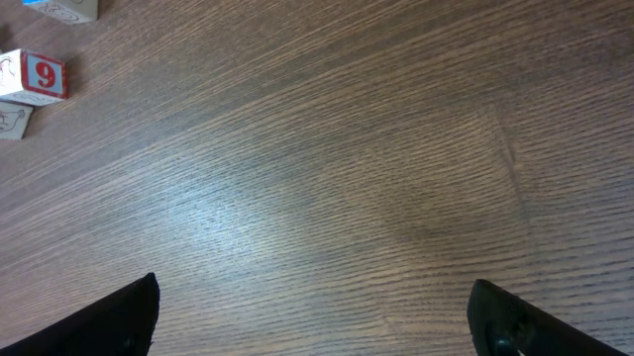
the pale wooden cube at pixel (34, 84) side relative to gripper (left/right) = left
fingertips to the pale wooden cube at pixel (34, 84) along approach axis = 15.8 cm
Image up/down needed from the gripper axis for the pale wooden cube at pixel (34, 84) = up
